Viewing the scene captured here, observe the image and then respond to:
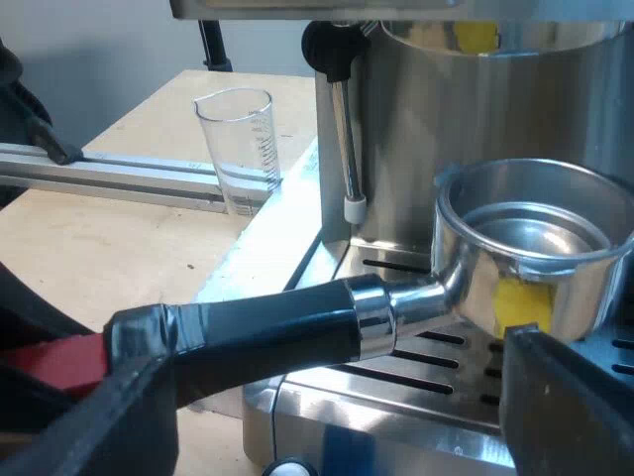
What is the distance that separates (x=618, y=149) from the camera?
0.29 m

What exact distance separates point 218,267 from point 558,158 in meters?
0.20

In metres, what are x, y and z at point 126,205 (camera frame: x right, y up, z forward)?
(-0.177, 0.039, 0.539)

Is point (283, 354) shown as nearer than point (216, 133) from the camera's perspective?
Yes

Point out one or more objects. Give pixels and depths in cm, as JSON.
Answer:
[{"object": "holder", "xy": [296, 332], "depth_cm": 17.4}]

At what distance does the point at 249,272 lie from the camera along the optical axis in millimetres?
367

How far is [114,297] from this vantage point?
0.44 metres

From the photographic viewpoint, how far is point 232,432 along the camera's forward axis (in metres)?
0.34

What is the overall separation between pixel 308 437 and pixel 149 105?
1.756 ft

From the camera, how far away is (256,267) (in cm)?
37.1

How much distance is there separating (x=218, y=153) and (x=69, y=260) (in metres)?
0.16

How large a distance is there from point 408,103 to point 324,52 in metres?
0.05

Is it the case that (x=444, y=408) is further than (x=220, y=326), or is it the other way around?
(x=444, y=408)

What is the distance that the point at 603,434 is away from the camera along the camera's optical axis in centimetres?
7.7

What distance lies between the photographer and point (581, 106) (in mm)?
280

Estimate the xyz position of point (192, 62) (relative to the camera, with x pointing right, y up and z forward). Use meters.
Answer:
(-0.259, 0.363, 1.186)

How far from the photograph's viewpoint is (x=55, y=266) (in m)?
0.48

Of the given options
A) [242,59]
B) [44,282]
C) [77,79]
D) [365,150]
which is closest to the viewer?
[365,150]
